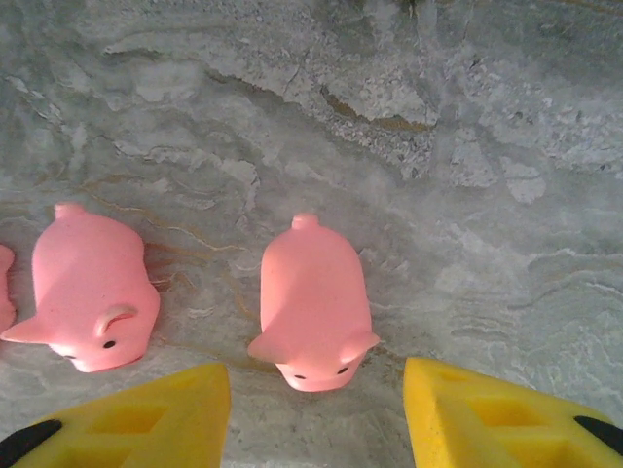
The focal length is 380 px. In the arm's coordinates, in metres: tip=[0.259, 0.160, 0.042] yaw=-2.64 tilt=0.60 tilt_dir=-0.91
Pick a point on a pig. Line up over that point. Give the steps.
Pig: pixel (311, 302)
Where the gripper would land: (317, 376)
Offset right in the picture: about -0.001 m
Offset up in the picture: about 0.019 m
Picture right, in the arm's axes = (cos(yaw), sin(yaw)) = (cos(-2.64), sin(-2.64)) = (-0.877, -0.481)
Picture up, in the arm's axes = (-sin(yaw), cos(yaw)) = (0.481, -0.877)
Move = offset right * picture right + offset up * picture up = -0.001 * (-0.877, -0.481) + 0.019 * (0.481, -0.877) = (0.010, -0.016) m
Goal = tip + move = (0.259, 0.160) + (0.010, -0.016) = (0.269, 0.144) m
Distance to move = sqrt(0.010^2 + (-0.016)^2) = 0.019 m
Lined up before moving (within 0.02 m)? 0.019 < 0.02, so yes
